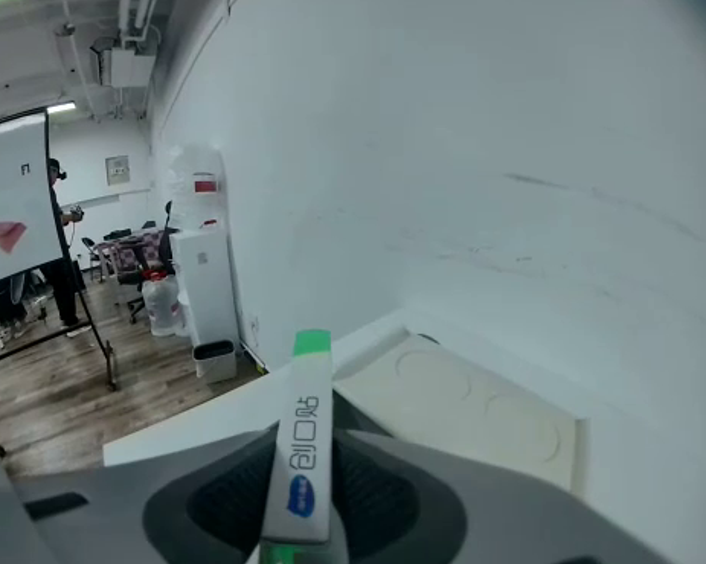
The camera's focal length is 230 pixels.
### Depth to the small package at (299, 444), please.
7.9 cm

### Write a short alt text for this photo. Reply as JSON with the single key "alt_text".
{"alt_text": "A gripper holding a slim white box with a green end beside a white wall, with a water dispenser and whiteboard in the background"}

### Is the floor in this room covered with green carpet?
No, it looks like wood.

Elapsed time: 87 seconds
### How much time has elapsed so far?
87 seconds

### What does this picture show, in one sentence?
A gripper holds a narrow white and green box with Chinese characters near a pale tray, while a water dispenser, a whiteboard and a person can be seen across the room.

